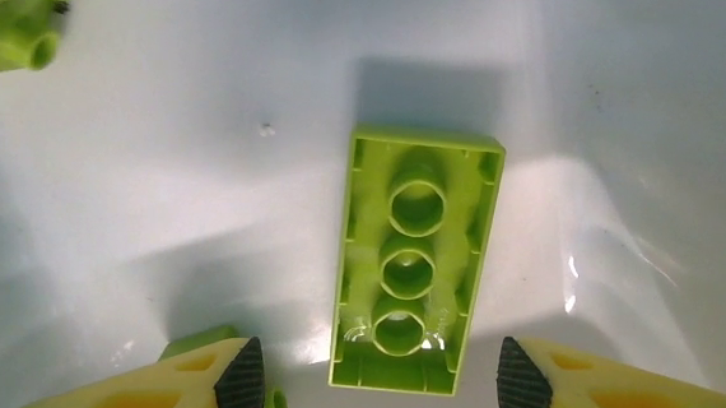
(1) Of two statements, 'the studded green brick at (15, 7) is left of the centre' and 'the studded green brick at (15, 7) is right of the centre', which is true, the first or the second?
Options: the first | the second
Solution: the first
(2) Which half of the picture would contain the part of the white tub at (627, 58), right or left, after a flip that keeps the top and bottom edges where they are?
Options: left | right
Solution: left
